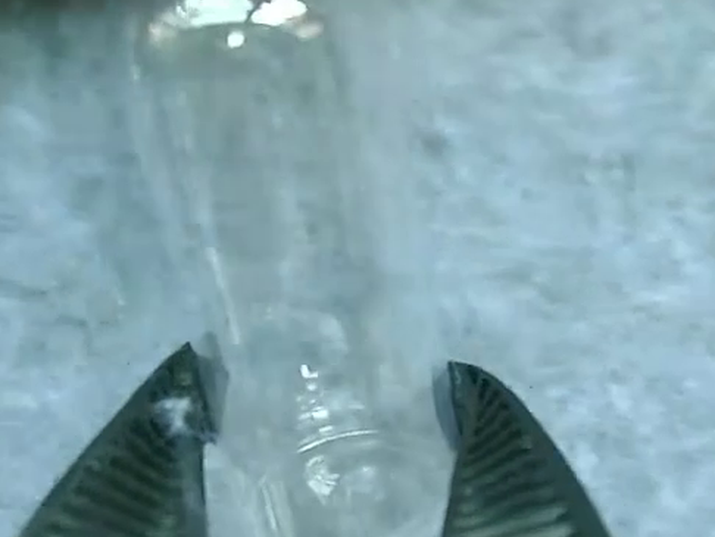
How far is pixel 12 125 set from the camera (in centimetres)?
11.8

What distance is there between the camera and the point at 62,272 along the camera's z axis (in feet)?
0.413

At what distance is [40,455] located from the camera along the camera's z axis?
0.137m

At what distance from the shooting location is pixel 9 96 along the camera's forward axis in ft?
0.382

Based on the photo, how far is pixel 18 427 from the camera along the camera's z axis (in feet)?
0.446

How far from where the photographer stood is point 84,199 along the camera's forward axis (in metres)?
0.122

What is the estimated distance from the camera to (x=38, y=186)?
12.1 cm
